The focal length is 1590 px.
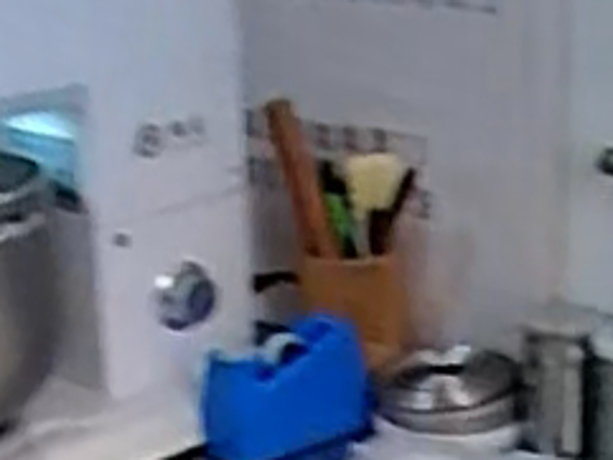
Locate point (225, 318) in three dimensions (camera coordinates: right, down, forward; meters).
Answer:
(-0.069, 0.075, 1.344)

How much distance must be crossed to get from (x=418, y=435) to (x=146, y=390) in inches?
8.57

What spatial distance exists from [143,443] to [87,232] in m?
0.168

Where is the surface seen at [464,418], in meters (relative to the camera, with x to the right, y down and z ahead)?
(0.123, 0.146, 1.234)

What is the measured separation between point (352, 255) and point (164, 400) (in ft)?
0.654

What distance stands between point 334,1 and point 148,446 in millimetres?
398

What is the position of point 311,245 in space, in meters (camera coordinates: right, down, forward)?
(0.004, 0.013, 1.352)

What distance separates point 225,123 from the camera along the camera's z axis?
4.131 ft

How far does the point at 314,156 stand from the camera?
4.289ft

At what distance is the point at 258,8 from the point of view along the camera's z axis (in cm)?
140.6

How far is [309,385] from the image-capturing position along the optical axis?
125.1cm

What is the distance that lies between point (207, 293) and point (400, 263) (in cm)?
17.3

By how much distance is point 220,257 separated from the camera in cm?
130.7

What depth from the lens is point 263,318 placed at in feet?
4.491

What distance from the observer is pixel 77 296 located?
3.920 ft

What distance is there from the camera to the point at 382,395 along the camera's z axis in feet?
4.151

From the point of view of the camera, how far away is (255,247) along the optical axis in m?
1.358
